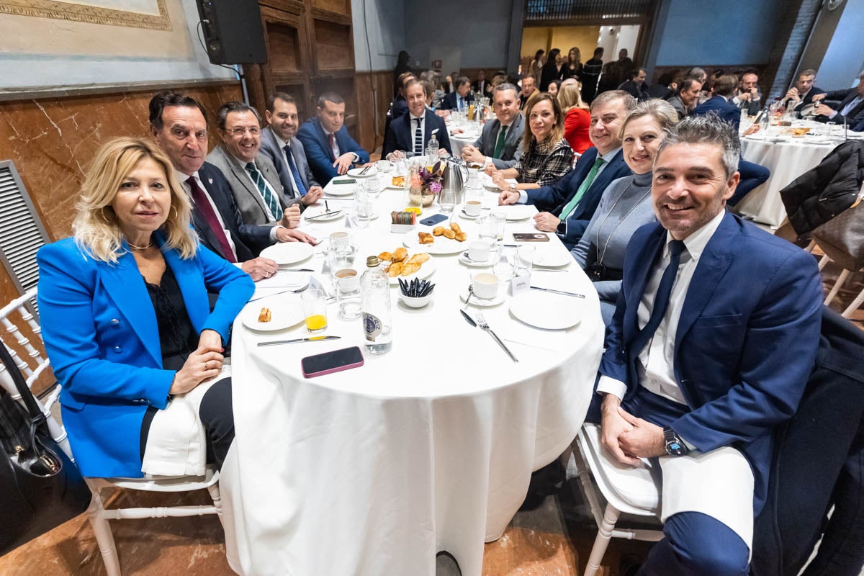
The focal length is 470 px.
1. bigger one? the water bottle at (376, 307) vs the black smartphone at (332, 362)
The water bottle is the bigger object.
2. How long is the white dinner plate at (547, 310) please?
Probably 0.19 m.
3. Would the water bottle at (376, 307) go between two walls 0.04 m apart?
No.
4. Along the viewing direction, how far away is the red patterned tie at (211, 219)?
I'd say 1.89 m.
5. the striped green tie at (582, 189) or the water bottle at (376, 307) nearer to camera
The water bottle.
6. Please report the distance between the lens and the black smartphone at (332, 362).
The depth is 1.08 m.
